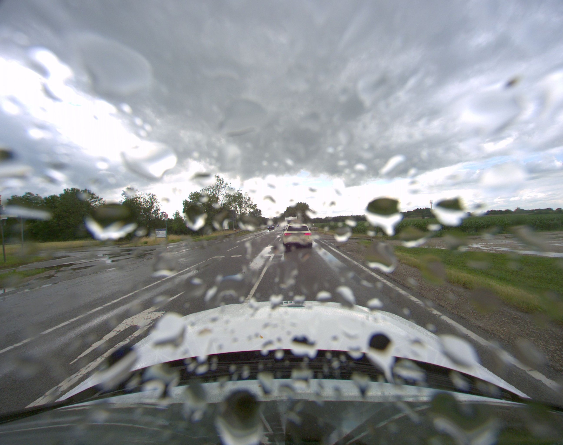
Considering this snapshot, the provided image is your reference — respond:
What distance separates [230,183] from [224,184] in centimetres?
134

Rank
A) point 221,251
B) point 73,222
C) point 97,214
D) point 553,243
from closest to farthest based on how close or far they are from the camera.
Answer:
1. point 221,251
2. point 553,243
3. point 73,222
4. point 97,214

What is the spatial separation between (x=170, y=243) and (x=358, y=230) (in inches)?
1035

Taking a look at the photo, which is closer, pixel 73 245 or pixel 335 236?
pixel 335 236

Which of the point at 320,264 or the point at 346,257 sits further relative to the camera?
the point at 346,257

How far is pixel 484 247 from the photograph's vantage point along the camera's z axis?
1342 centimetres

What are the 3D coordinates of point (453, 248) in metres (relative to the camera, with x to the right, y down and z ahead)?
(10.66, 1.71, 13.36)

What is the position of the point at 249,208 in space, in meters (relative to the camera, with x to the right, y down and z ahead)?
(-10.13, -3.67, 58.90)

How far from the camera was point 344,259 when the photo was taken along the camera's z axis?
834 cm

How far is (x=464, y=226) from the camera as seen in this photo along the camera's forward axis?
24713 millimetres

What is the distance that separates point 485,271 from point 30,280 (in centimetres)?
1614

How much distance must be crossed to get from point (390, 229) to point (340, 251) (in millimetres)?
16504

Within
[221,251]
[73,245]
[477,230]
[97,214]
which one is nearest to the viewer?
[221,251]

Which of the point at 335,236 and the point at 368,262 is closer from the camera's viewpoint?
the point at 368,262

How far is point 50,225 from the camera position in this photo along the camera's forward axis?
41370 mm

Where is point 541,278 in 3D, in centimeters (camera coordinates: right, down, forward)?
(812, 179, 669)

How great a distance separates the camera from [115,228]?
41.0 m

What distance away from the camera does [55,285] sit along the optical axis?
20.4 feet

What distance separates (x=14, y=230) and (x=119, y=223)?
2914cm

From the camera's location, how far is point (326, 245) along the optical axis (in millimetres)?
13710

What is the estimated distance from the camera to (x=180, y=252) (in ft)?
43.7

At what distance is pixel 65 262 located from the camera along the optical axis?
11.5 meters

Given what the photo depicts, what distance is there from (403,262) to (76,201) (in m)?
59.4
